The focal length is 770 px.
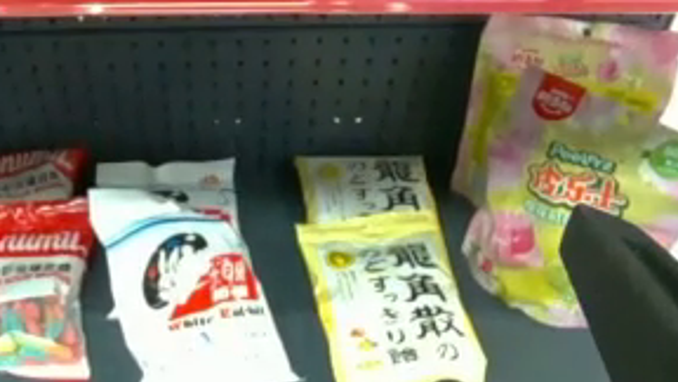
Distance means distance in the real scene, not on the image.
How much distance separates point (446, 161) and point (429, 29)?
15.1 cm

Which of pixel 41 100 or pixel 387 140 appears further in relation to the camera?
pixel 387 140

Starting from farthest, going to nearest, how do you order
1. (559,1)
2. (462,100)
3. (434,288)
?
1. (462,100)
2. (434,288)
3. (559,1)

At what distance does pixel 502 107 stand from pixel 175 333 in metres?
0.315

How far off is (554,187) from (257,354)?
26.3cm

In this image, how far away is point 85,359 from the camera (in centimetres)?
59.4

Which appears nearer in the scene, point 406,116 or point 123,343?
point 123,343

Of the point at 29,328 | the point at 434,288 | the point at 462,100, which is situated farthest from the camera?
the point at 462,100

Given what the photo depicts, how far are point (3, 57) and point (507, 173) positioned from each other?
1.454ft

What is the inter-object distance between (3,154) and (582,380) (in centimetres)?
56.0

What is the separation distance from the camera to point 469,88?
0.761 m

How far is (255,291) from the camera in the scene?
619mm

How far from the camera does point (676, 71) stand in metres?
0.696

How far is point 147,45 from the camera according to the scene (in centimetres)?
68.0

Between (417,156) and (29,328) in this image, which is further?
(417,156)

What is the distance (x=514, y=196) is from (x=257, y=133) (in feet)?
0.818

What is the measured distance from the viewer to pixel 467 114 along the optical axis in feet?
2.412

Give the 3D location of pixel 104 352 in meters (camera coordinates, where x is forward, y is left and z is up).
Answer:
(0.602, 0.189, -0.132)

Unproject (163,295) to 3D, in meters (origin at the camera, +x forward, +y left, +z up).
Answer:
(0.608, 0.140, -0.085)

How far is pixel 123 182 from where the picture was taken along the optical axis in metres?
0.710

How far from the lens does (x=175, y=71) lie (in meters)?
0.704

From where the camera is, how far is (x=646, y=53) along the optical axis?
697mm

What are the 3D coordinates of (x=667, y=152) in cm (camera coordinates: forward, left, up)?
(60.9, -23.4, 2.5)
